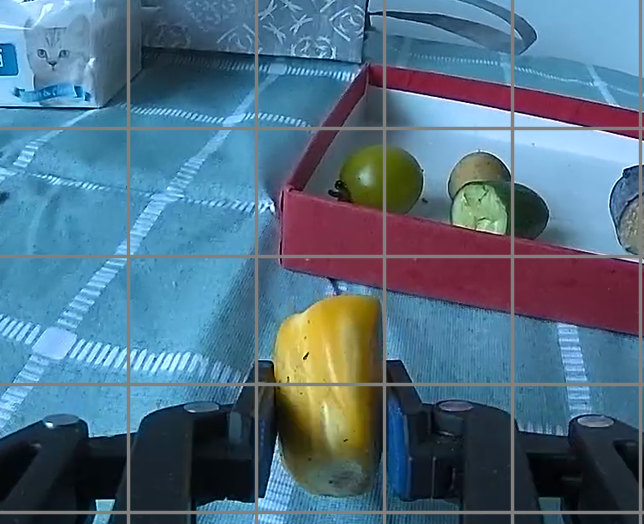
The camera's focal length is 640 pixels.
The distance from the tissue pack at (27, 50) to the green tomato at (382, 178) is 24.2 cm.
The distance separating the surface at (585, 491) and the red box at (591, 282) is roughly 15.0 cm.
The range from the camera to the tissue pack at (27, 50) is 35.1 cm.
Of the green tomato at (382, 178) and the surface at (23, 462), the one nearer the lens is the surface at (23, 462).
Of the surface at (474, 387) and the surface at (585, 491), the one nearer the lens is the surface at (585, 491).
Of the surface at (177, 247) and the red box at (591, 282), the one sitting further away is the surface at (177, 247).
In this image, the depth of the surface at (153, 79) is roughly 43.3 cm.
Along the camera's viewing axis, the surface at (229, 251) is 25.8 cm out.
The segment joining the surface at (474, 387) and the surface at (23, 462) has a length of 15.4 cm.
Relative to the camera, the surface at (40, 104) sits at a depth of 37.5 cm.
